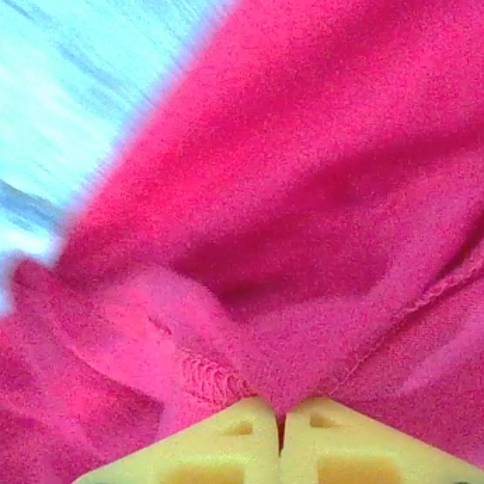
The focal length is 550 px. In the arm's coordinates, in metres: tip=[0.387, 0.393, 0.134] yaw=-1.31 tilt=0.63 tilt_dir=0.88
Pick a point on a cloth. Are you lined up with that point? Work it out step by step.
Cloth: at (420, 195)
Going straight down, the gripper lands at: (373, 352)
Gap right in the image ≈ 0.011 m
Gap up in the image ≈ 0.047 m
Image right, in the arm's axes = (cos(yaw), sin(yaw)) = (cos(-1.31), sin(-1.31)) = (0.258, -0.966)
Image up, in the arm's axes = (-sin(yaw), cos(yaw)) = (0.966, 0.258)
Move = gap right * image right + gap up * image up = 0.011 * (0.258, -0.966) + 0.047 * (0.966, 0.258) = (0.048, 0.002) m
Goal = tip + move = (0.387, 0.393) + (0.048, 0.002) = (0.435, 0.395) m
Length of the move = sqrt(0.048^2 + 0.002^2) = 0.048 m
Lined up (within 0.02 m)? 0.048 >= 0.02, so no
